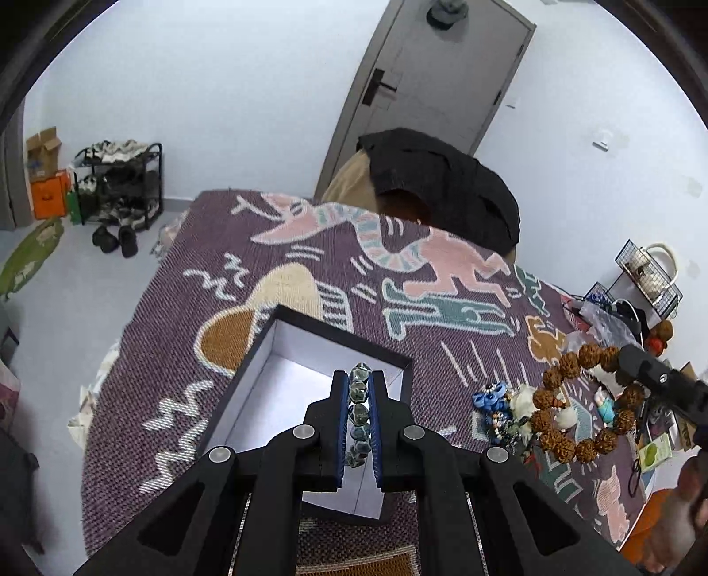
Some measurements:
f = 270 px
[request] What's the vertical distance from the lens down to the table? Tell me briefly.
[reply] It's 7.8 inches up.
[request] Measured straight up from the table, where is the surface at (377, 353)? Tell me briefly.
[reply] It's 2.0 inches up.
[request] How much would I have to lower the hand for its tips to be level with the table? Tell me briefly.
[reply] The drop is 3.4 inches.
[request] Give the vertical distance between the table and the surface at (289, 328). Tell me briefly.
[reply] It's 1.6 inches up.
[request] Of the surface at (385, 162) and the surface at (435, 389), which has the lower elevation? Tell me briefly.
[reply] The surface at (435, 389) is lower.
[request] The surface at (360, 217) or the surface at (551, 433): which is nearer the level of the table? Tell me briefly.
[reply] The surface at (360, 217) is lower.
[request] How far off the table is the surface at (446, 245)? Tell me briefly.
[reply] It's 1.0 inches up.
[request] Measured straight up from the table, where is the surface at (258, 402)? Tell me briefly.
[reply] Its height is 0.0 inches.
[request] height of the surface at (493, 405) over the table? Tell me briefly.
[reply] It's 0.9 inches up.
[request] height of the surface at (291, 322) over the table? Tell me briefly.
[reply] Its height is 1.9 inches.
